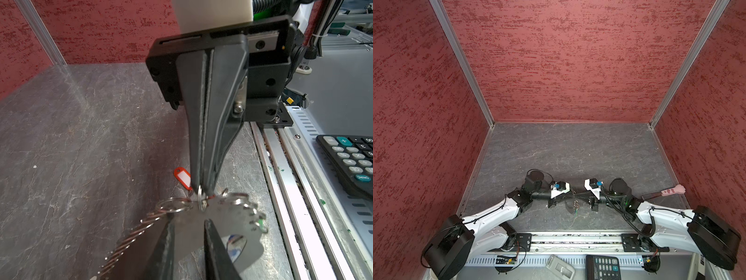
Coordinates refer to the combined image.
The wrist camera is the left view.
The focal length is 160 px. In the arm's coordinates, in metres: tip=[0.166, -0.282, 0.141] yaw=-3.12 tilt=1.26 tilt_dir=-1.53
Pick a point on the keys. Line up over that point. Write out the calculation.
Keys: pixel (183, 177)
Where the gripper would land: (195, 269)
Offset right in the image ≈ -0.017 m
Offset up in the image ≈ 0.115 m
Image right, in the arm's axes = (cos(yaw), sin(yaw)) = (cos(-3.12), sin(-3.12)) = (-1.000, -0.022)
Image up, in the arm's axes = (-sin(yaw), cos(yaw)) = (0.022, -1.000)
Move = offset right × image right + offset up × image up = -0.017 × (-1.000, -0.022) + 0.115 × (0.022, -1.000) = (0.020, -0.115) m
New position = tip + move = (0.166, -0.282) + (0.020, -0.115) = (0.186, -0.397) m
Distance to move = √(0.020² + (-0.115)²) = 0.117 m
Lined up already (within 0.02 m)? 0.117 ≥ 0.02, so no
